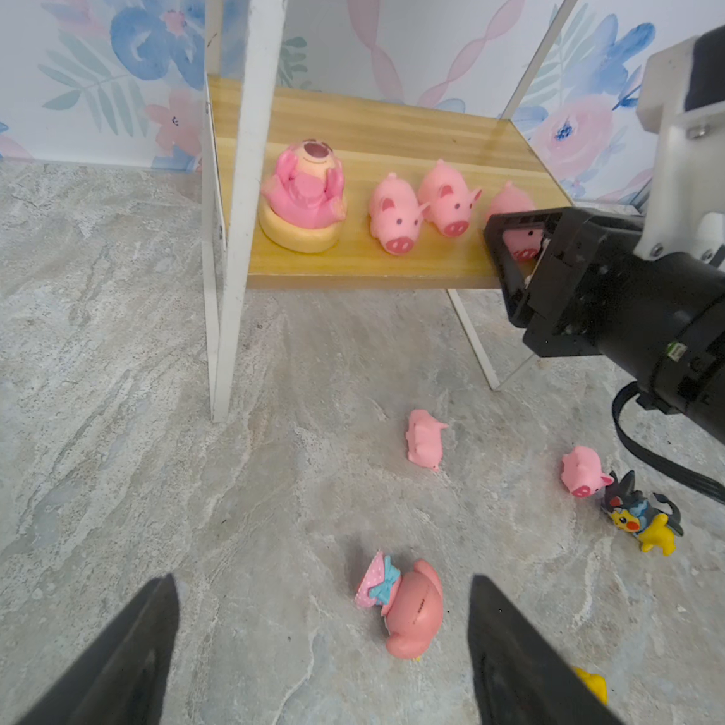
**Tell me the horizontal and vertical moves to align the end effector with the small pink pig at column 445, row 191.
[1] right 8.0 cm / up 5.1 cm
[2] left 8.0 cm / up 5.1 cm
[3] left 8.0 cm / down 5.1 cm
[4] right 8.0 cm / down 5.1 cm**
1

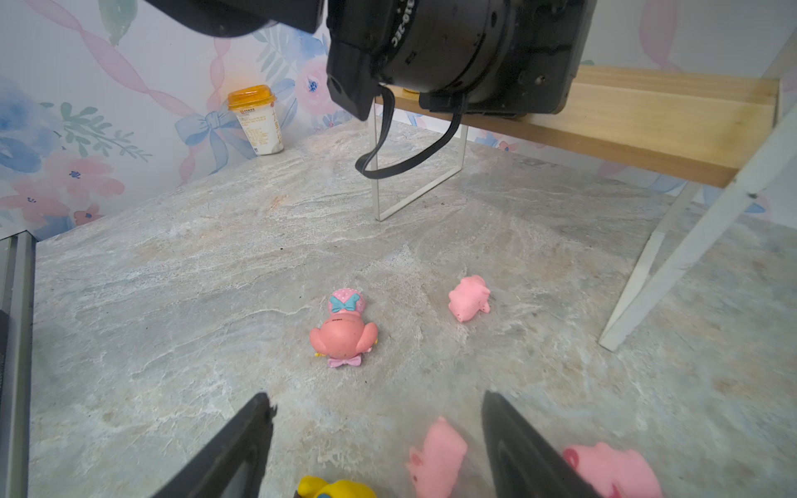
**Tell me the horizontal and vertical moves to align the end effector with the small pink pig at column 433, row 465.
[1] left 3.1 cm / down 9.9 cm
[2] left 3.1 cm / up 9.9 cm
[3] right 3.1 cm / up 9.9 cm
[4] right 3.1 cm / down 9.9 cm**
4

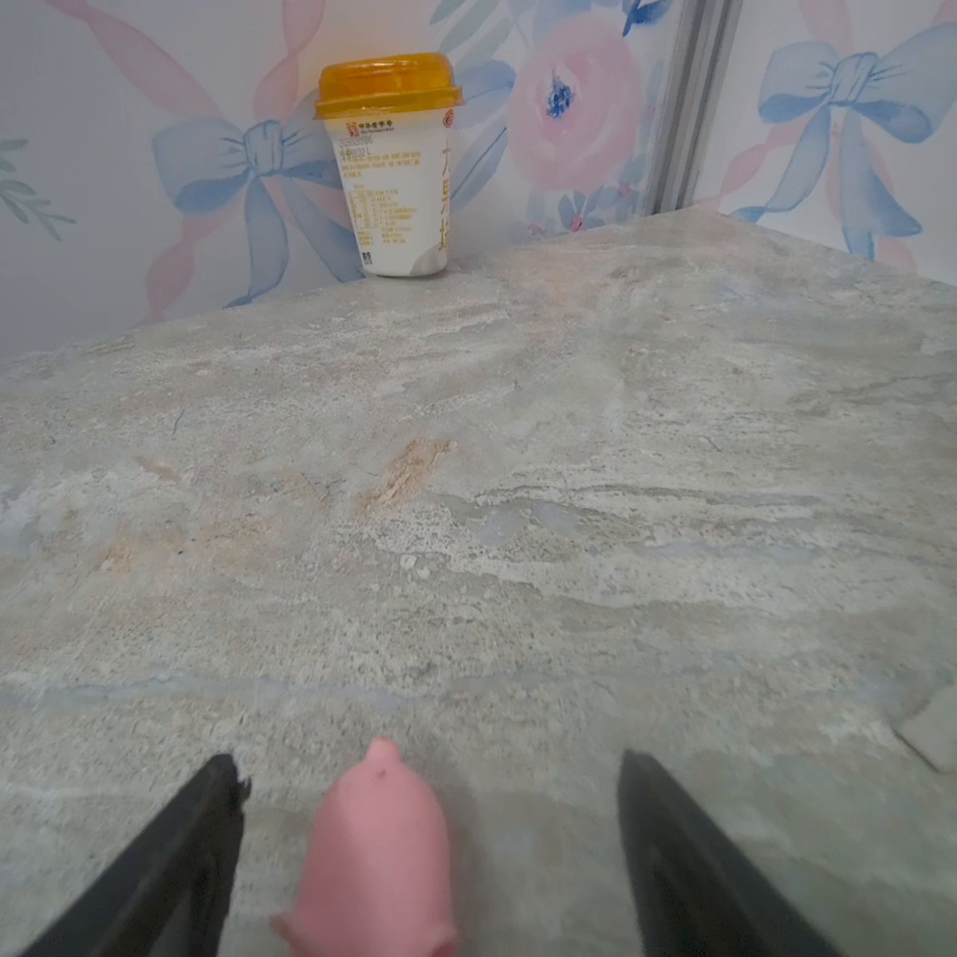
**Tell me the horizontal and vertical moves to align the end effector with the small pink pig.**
Left 1.2 cm / down 2.0 cm.

